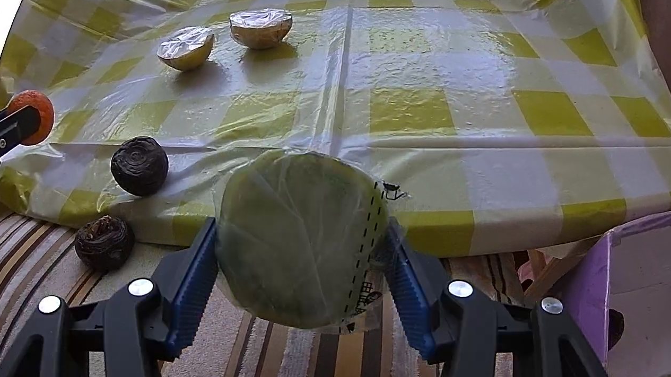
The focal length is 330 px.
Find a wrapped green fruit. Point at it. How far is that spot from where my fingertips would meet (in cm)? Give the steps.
Where the fingertips would meet: pixel (304, 233), depth ≈ 12.9 cm
Wrapped green fruit: pixel (301, 240), depth ≈ 10.0 cm
Forward = object depth - fingertip depth = 10.0 - 12.9 = -2.9 cm
Right of the fingertips ≈ -0.1 cm
Down from the fingertips ≈ -0.6 cm
Straight-line distance = sqrt(forward^2 + right^2 + down^2) = sqrt((-2.9)^2 + (-0.1)^2 + (-0.6)^2) = 3.0 cm
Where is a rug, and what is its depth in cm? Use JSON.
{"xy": [298, 375], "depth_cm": 10.8}
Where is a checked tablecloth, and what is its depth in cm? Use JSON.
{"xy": [458, 88], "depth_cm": 22.6}
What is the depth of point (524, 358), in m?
0.05
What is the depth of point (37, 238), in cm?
18.6
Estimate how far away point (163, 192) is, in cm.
19.6
